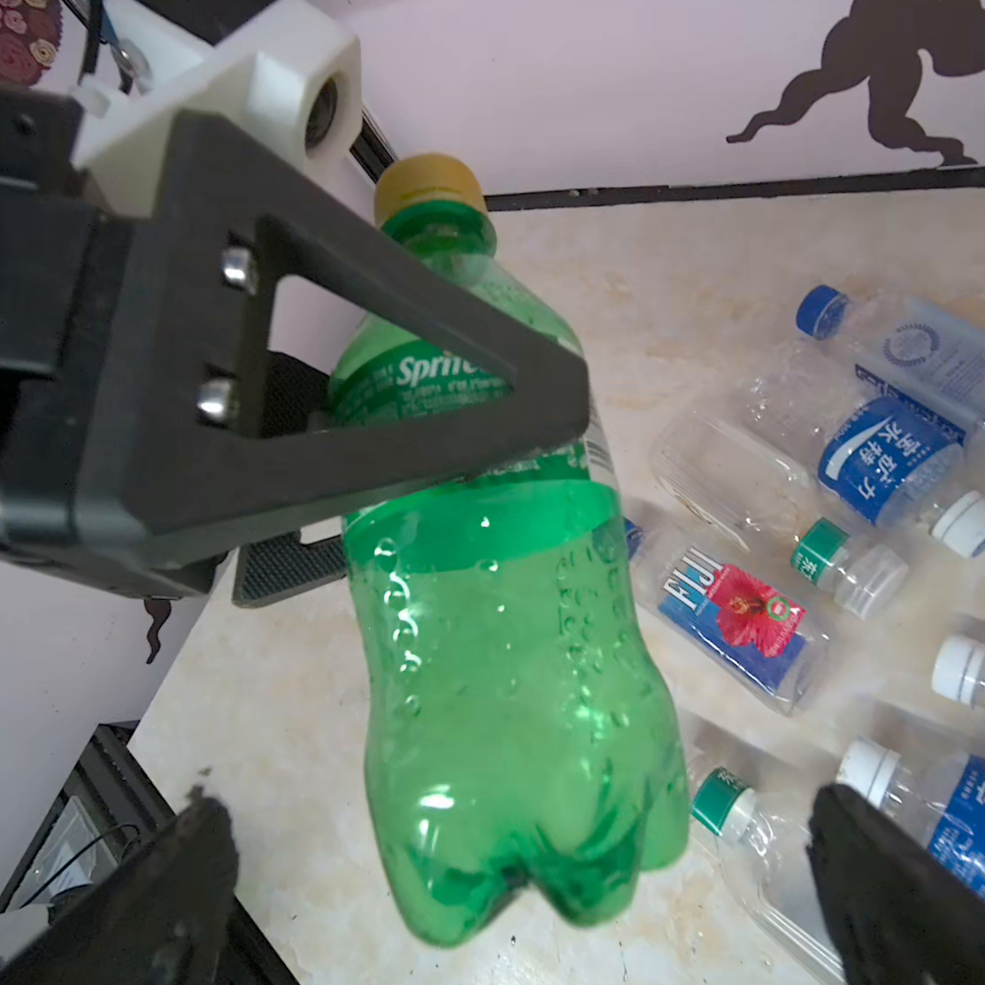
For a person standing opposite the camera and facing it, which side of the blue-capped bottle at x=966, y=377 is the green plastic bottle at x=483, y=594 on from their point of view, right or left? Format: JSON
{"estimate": "right"}
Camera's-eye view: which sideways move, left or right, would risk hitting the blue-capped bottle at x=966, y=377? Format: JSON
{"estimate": "right"}
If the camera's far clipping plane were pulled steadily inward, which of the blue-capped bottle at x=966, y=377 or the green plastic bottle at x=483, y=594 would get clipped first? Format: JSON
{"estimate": "the blue-capped bottle"}
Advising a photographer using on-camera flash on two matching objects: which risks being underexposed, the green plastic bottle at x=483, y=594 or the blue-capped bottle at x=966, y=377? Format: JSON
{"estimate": "the blue-capped bottle"}
